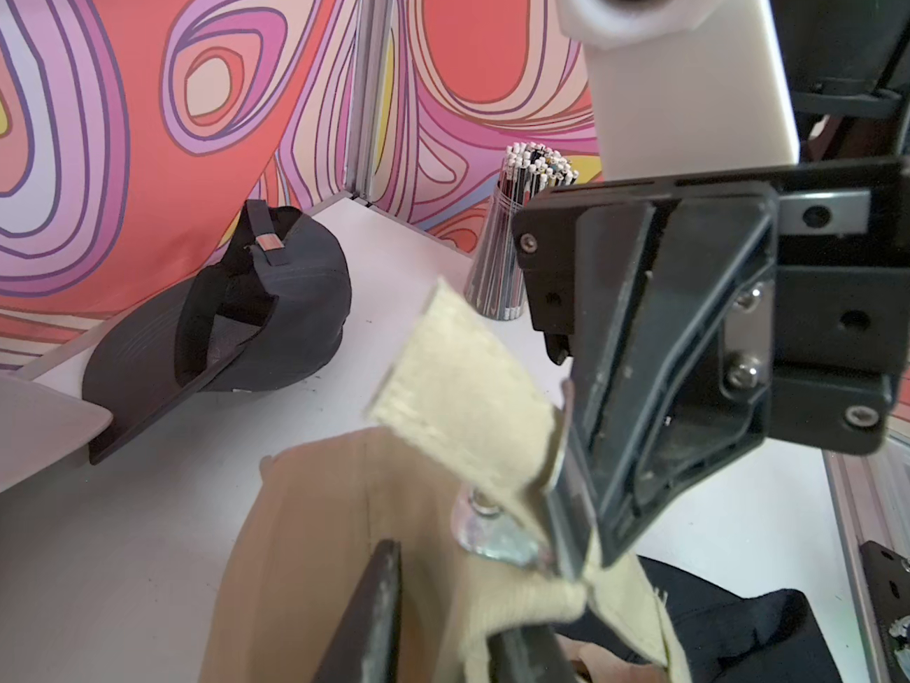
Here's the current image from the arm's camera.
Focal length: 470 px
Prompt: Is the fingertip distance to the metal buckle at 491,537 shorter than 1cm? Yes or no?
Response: no

